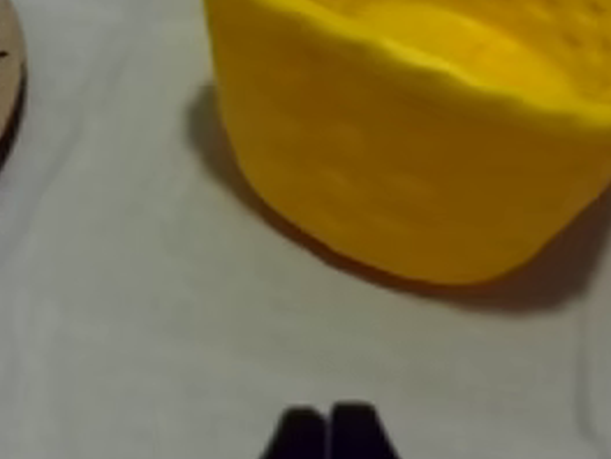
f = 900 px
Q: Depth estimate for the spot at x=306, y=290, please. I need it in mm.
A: ~335 mm
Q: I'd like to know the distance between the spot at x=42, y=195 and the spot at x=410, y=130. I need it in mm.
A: ~152 mm
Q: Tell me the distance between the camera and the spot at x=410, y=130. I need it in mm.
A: ~284 mm
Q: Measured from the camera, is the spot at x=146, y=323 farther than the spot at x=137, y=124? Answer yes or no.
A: no
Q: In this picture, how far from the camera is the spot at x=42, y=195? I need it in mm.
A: ~347 mm
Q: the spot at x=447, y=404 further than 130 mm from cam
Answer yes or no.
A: yes
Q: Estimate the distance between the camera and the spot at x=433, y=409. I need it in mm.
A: ~308 mm
